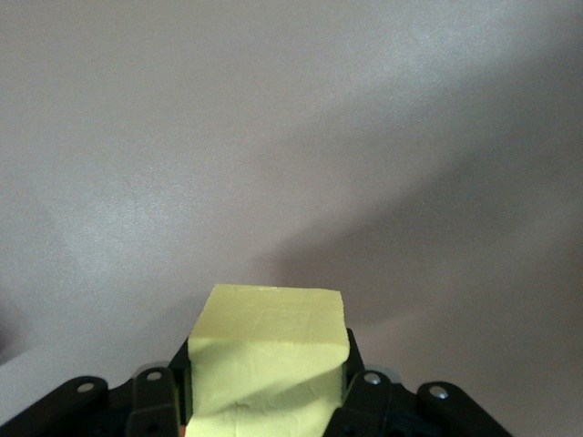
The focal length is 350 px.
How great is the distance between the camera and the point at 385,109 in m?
0.231

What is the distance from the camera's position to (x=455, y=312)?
25.2cm

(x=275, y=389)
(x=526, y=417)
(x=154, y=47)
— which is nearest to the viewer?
(x=275, y=389)

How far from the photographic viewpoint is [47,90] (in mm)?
220

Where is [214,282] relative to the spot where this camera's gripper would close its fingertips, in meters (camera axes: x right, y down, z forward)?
(-0.044, -0.021, 0.077)

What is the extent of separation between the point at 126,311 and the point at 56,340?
0.053 meters

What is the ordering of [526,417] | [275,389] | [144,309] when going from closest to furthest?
1. [275,389]
2. [144,309]
3. [526,417]

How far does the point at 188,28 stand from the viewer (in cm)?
21.9

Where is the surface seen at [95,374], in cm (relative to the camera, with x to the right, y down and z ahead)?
(-14.0, 10.7, 24.7)

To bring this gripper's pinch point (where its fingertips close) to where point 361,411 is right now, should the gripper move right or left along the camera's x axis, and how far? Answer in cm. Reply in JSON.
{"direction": "right", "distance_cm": 2.8}

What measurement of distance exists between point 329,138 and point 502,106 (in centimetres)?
11.8

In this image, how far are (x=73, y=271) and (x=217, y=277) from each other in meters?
0.097

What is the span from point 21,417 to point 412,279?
21.9 centimetres

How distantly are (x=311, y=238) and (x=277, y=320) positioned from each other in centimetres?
10.8

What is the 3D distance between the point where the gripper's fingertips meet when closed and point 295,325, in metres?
0.039

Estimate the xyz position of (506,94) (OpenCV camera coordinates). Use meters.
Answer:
(0.142, -0.086, 0.233)

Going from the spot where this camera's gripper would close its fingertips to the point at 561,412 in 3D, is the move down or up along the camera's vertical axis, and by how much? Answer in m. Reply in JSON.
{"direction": "down", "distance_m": 0.082}

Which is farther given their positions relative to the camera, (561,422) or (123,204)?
(561,422)

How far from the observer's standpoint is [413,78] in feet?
0.752

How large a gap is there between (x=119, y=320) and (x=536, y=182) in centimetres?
30.4

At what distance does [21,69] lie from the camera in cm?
21.8

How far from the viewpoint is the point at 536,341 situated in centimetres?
25.8

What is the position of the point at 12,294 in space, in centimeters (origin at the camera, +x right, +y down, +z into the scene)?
(-19.1, 4.9, 23.7)

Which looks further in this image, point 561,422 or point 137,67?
point 561,422

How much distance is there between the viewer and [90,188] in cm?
22.9

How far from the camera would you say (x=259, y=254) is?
240 mm

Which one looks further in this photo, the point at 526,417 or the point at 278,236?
the point at 526,417
